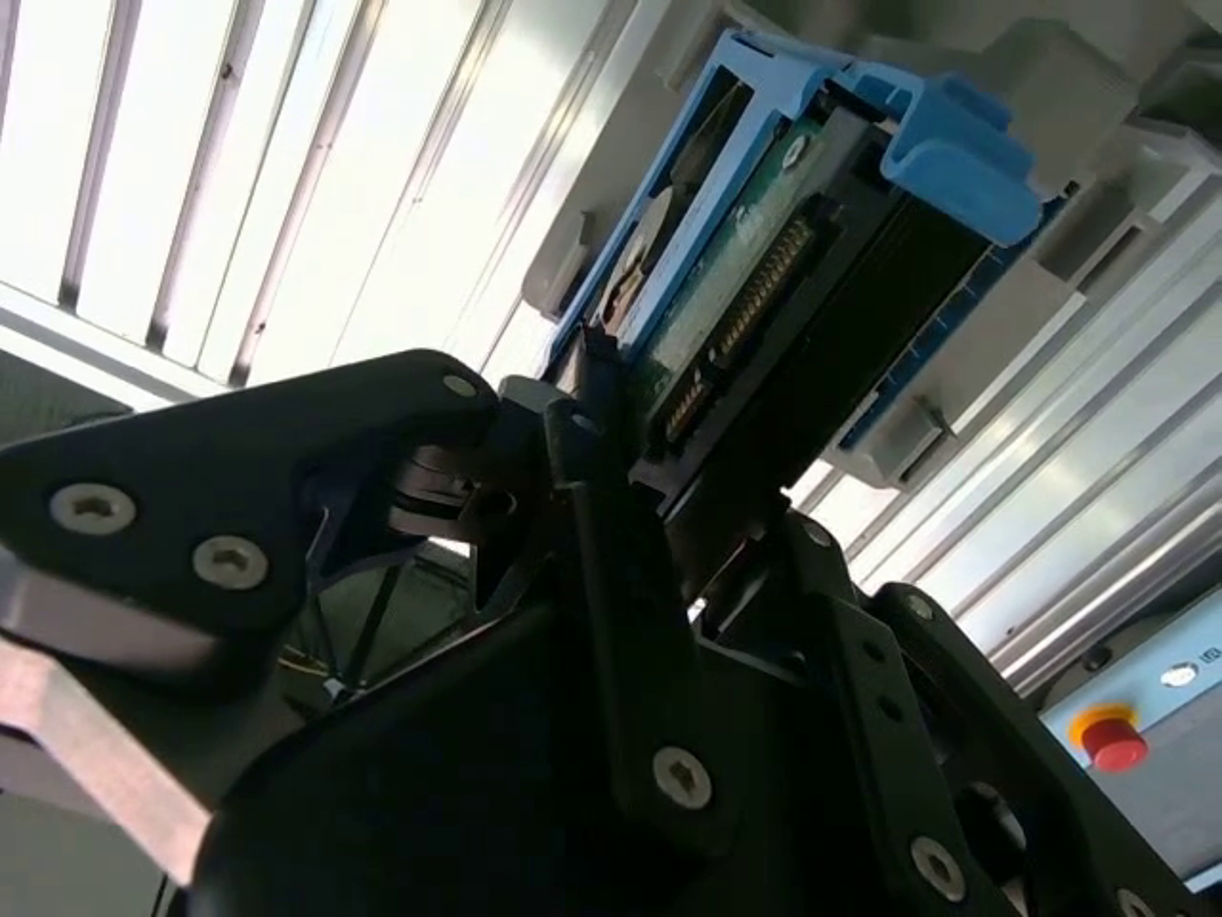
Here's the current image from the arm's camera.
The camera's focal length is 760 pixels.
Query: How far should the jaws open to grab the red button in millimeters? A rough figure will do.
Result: 27 mm
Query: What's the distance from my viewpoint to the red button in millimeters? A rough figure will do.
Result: 399 mm
